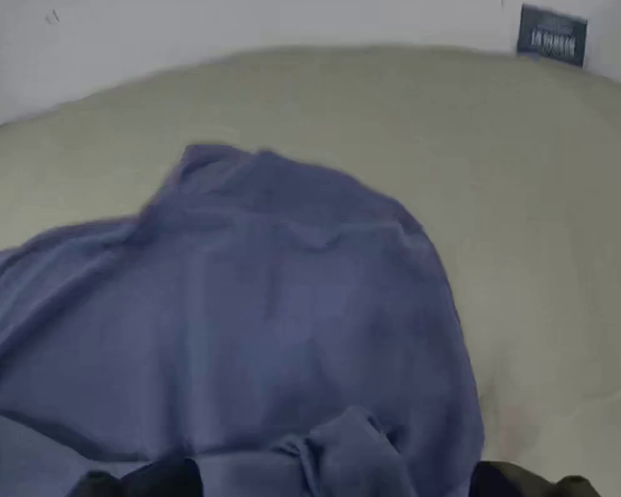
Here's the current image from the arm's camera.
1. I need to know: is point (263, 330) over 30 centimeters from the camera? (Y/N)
N.
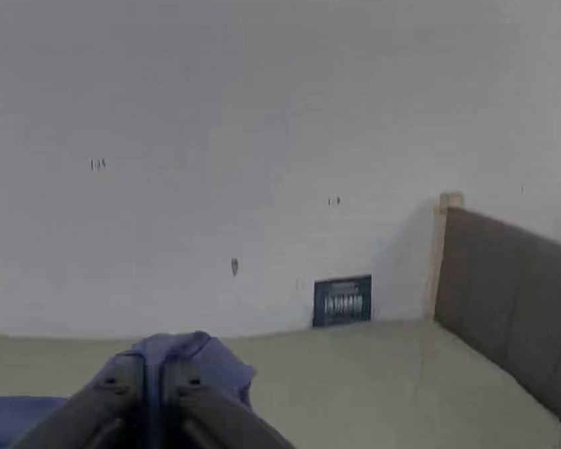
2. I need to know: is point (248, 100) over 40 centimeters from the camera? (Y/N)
Y.
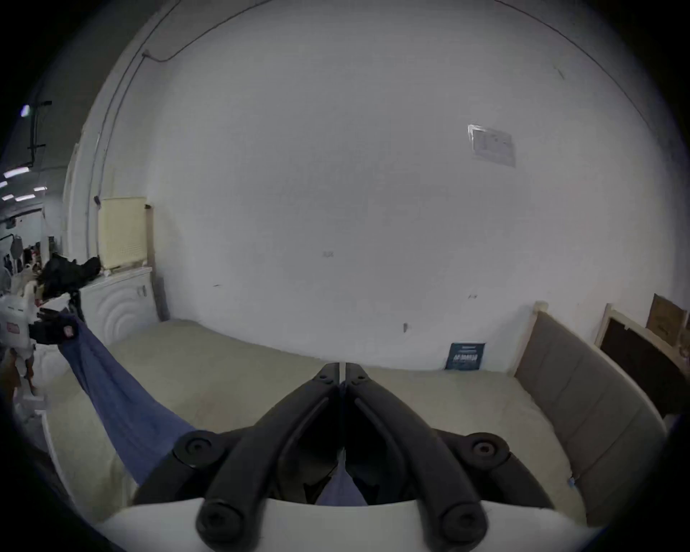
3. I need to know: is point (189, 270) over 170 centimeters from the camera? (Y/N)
N.
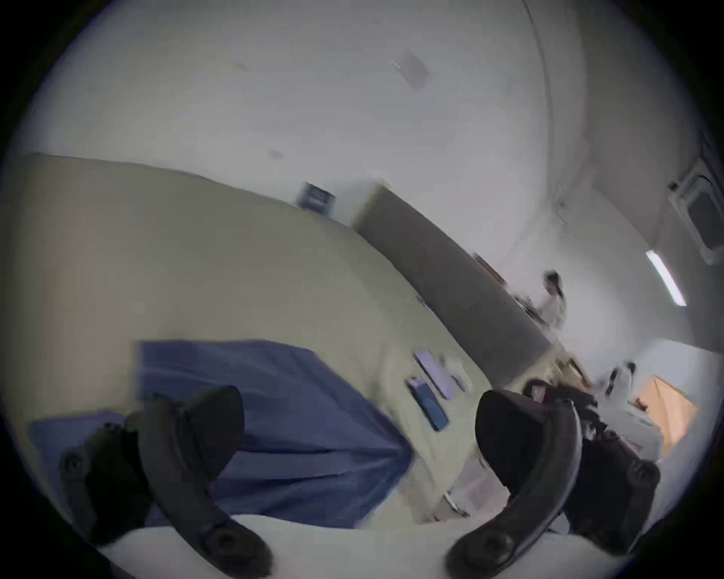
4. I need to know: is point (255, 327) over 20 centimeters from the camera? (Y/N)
Y.
